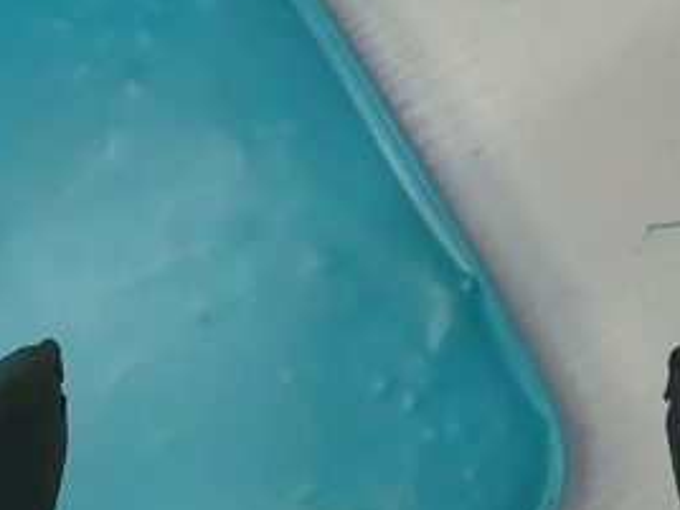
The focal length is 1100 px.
Q: Can you estimate how far the point at (506,404) is from the point at (331,8), in m? No need to be exact.
A: Just about 0.10m.
Q: Depth of the point at (331,8) from the viewer, in m? No need to be exact.
A: 0.25m from the camera.
Q: Give me the range from the camera to the point at (105,450). In m, please. No need to be exact.
A: It's roughly 0.24m from the lens.
Q: How far off is the point at (346,138) from whoever took this picture, in m? No need to be exact.
A: The depth is 0.24m.
Q: Between the point at (105,450) and the point at (272,313), what's the distance, in m? No need to be exact.
A: Looks like 0.05m.
Q: Where along the depth axis is the point at (272,313), counting from the camera, in m? No need to be exact.
A: Approximately 0.24m.
